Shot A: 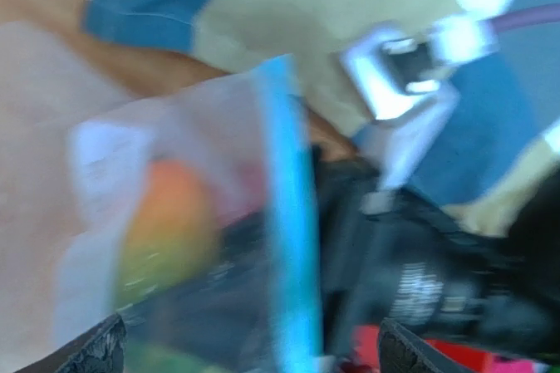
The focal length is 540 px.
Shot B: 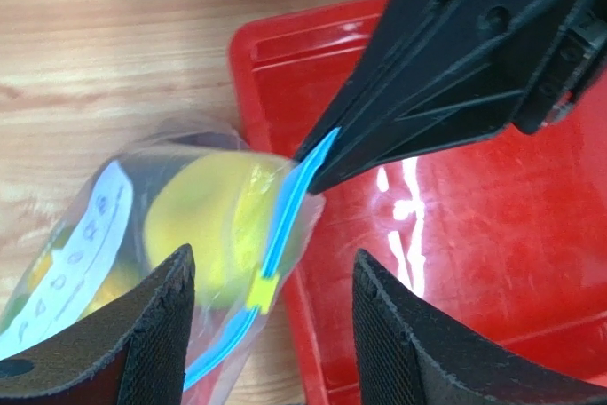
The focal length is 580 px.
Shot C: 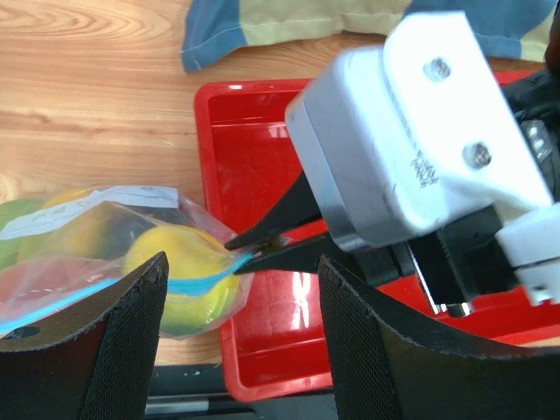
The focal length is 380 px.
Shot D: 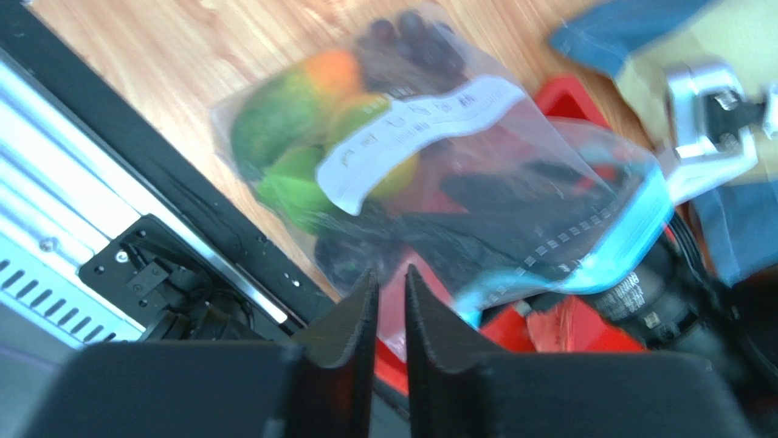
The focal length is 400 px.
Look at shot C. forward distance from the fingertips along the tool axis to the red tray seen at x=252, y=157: 9.6 inches
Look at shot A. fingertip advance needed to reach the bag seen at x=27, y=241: 6.3 inches
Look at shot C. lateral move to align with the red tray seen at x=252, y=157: 0.3 inches to the right
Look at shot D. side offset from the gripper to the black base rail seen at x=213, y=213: 6.1 inches to the left
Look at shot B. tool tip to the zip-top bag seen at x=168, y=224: 4.5 inches
